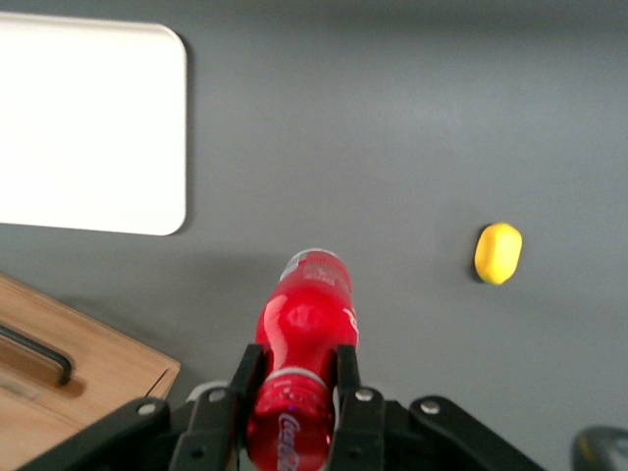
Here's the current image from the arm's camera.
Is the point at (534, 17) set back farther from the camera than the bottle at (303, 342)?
Yes.
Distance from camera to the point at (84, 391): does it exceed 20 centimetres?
Yes.
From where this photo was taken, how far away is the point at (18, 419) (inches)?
About 13.8 inches.
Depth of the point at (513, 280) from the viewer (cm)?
About 54.4 centimetres.
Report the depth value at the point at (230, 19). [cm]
About 46.6 centimetres.
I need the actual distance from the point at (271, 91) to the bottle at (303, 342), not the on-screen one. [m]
About 0.414 metres.
